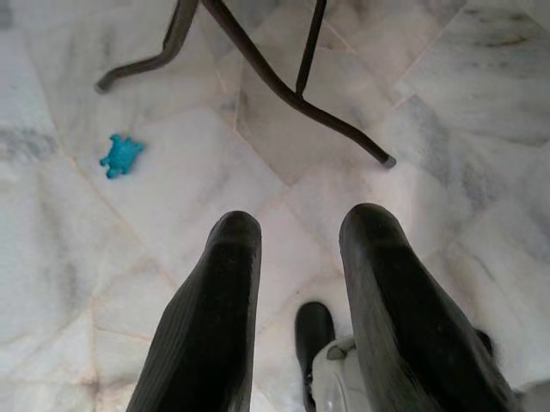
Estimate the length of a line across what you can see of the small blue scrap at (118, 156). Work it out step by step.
Real span ≈ 8.9 cm
Edge pixels: (107, 177), (130, 137)
Span in pixels = √((130 − 107)² + (177 − 137)²) = 46 px
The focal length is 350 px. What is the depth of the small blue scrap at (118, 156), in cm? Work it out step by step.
Depth = focal length × real span / span in pixels = 350 × 8.9 / 46 = 67.7 cm
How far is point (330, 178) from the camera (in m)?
0.68
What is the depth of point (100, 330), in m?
0.63
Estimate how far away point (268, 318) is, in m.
0.62
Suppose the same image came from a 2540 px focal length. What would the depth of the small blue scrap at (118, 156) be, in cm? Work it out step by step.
Depth = focal length × real span / span in pixels = 2540 × 8.9 / 46 = 491.4 cm
